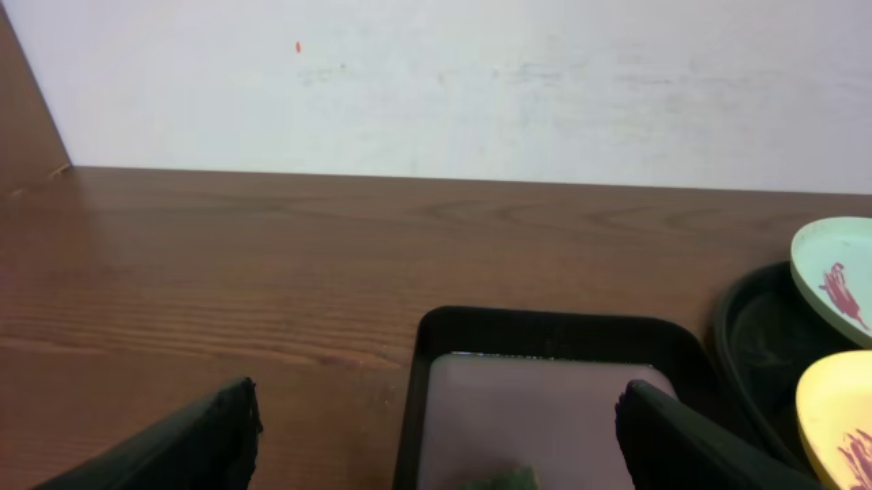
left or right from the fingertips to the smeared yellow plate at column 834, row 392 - Right.
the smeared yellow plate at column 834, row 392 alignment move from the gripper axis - 0.257 m to the right; 0.138 m down.
